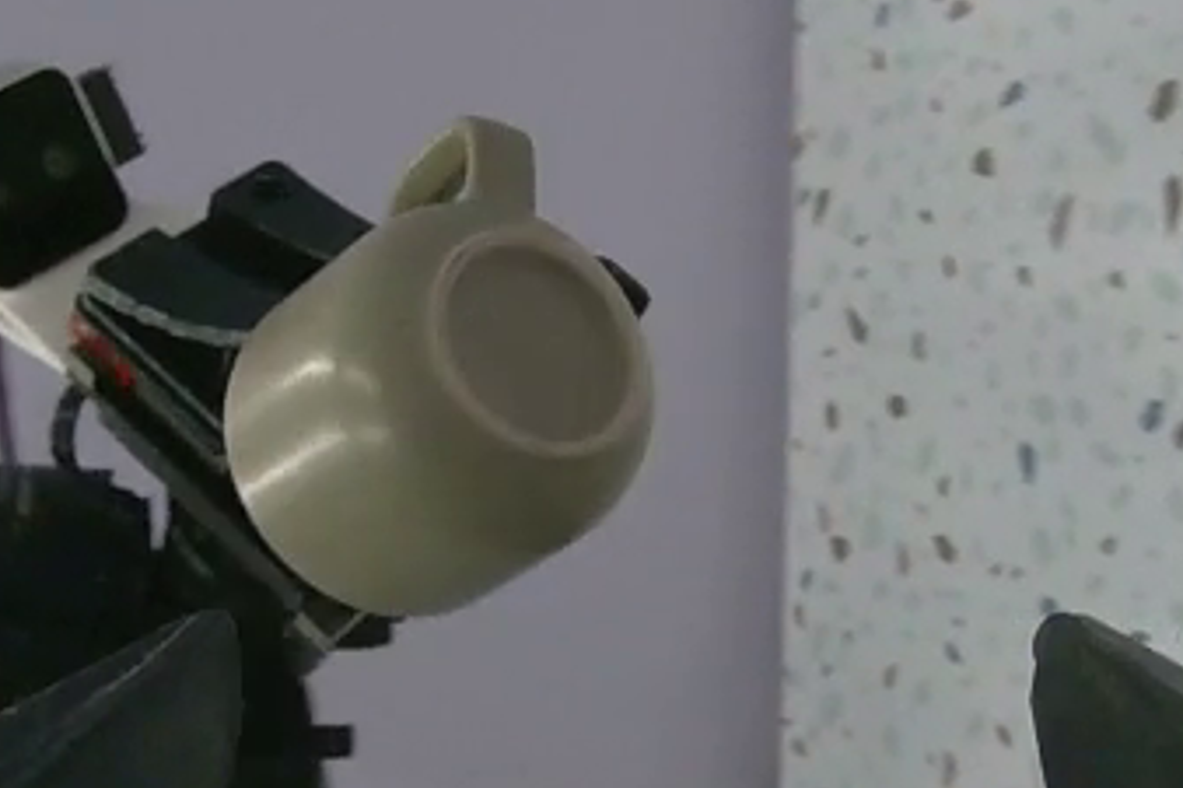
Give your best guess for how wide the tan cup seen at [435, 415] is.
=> The estimated width of the tan cup seen at [435, 415] is 73 mm.
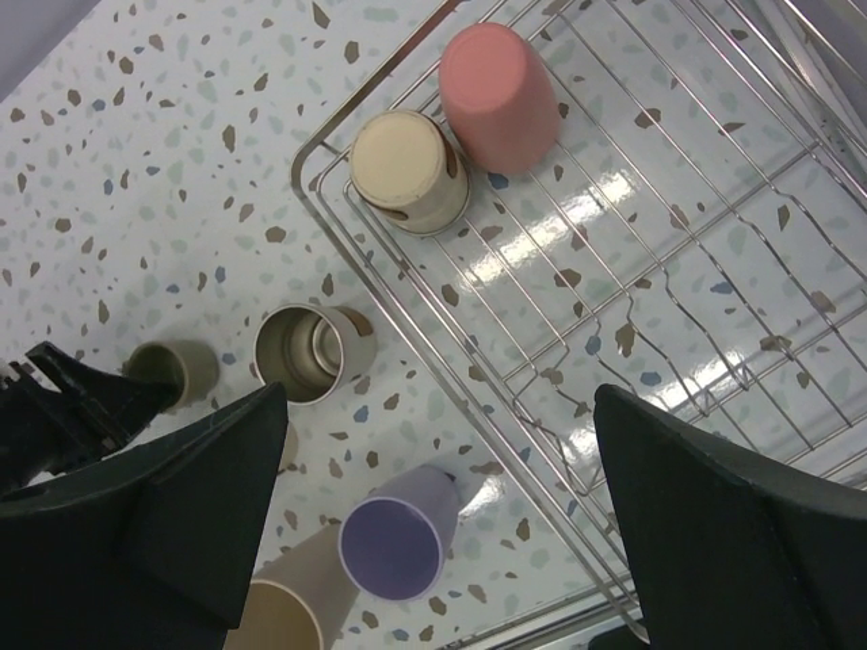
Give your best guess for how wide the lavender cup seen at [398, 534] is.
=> The estimated width of the lavender cup seen at [398, 534] is 75 mm.
